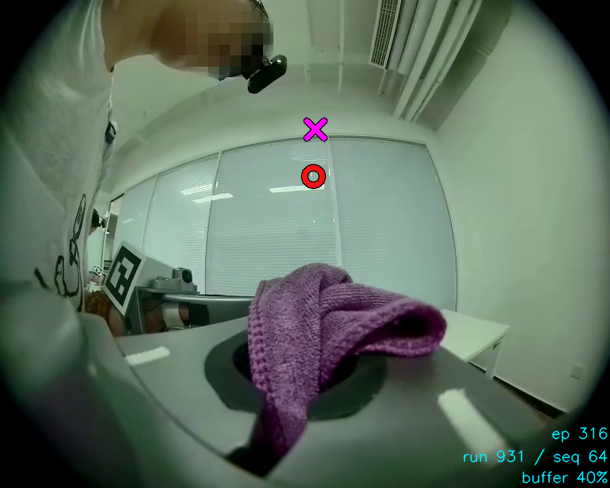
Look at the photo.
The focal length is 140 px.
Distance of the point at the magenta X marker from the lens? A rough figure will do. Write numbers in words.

one hundred twenty-three centimetres

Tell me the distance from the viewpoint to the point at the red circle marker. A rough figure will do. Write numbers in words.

one hundred sixteen centimetres

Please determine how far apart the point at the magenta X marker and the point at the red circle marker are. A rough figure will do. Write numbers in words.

fifty-eight centimetres

